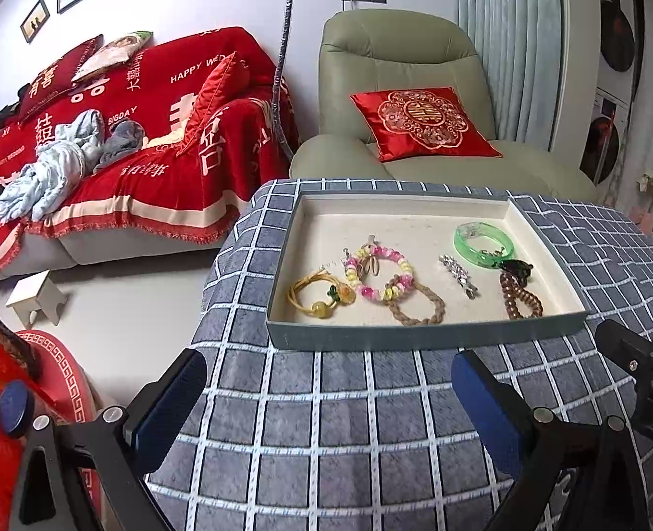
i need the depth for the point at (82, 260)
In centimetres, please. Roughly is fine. 99
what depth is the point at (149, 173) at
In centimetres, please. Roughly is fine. 84
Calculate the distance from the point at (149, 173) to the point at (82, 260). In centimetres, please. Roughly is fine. 57
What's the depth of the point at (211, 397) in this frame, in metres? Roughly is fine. 0.20
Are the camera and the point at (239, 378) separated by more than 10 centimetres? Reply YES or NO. YES.
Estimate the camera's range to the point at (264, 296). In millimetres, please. 279
